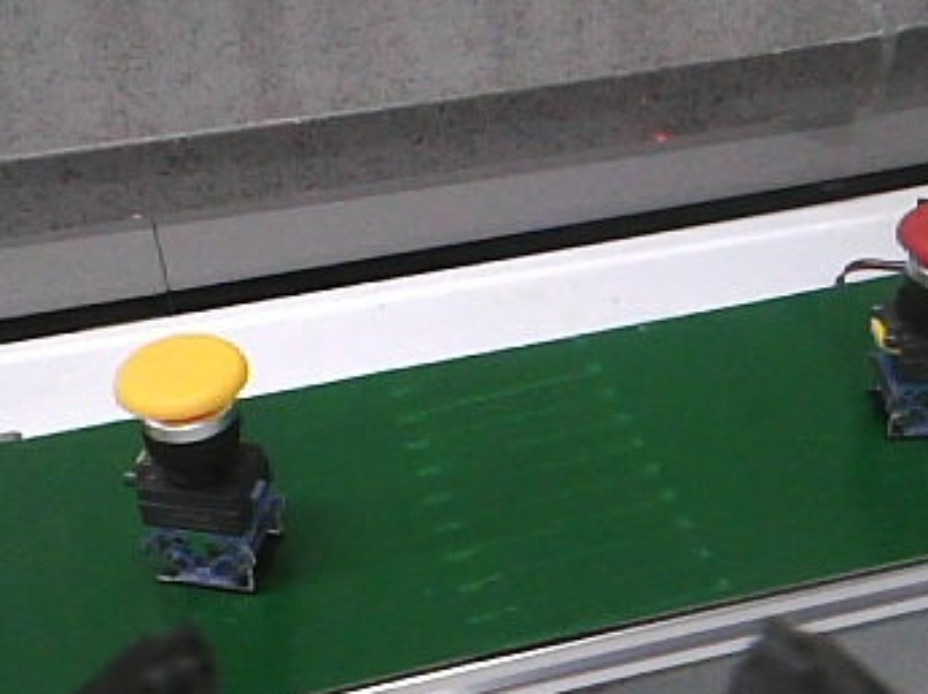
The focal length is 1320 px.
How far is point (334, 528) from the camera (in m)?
0.43
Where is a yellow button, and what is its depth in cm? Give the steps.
Location: (178, 380)
Opposite edges: (117, 379), (246, 379)
Span in the image = 246 - 117 = 129 px
True span ~ 3.7 cm
Depth = focal length * true span / span in the image = 1320 * 3.7 / 129 = 37.9 cm
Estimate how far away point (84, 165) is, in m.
0.60
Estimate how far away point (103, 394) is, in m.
0.61
